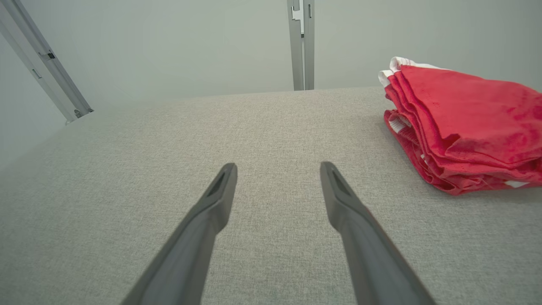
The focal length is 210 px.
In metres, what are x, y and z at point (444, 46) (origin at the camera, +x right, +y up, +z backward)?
(0.524, 0.319, -0.605)

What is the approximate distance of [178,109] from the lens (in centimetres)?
46.0

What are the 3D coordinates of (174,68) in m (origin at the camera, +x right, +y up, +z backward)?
(-0.366, 0.319, -0.787)

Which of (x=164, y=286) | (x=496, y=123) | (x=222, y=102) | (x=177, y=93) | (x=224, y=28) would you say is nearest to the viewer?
(x=164, y=286)

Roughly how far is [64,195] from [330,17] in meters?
0.736

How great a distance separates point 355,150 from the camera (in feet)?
0.892

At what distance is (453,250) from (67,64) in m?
1.290

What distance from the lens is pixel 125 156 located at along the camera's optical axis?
1.096ft

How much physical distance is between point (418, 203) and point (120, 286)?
0.304 metres

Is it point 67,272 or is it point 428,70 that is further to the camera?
point 428,70

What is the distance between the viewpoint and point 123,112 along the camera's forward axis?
49.8 cm

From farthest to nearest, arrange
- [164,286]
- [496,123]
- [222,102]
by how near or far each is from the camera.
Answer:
[222,102] → [496,123] → [164,286]

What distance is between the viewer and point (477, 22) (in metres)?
0.551

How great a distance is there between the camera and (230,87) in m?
0.799

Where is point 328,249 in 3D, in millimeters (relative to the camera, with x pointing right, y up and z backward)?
(53, -88, -188)

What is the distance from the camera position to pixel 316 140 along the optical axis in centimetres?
29.6

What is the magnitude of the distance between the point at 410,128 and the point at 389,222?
0.413ft

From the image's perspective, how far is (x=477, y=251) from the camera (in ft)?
0.557

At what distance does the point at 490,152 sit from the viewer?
180 millimetres

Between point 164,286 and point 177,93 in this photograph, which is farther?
point 177,93

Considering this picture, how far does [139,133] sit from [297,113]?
29.4 cm

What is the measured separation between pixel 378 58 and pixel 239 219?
2.252 ft

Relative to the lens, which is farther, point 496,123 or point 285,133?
point 285,133
